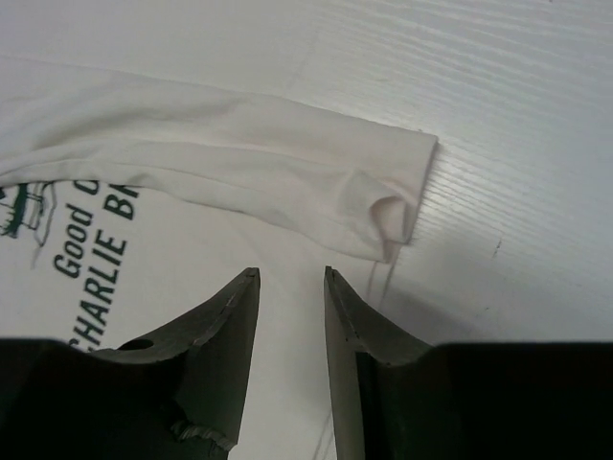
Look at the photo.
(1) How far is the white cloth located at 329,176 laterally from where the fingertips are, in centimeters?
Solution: Right by 1.8 cm
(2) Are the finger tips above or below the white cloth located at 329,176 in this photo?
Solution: Below
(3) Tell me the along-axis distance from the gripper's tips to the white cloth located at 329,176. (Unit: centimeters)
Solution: Approximately 8.1 cm
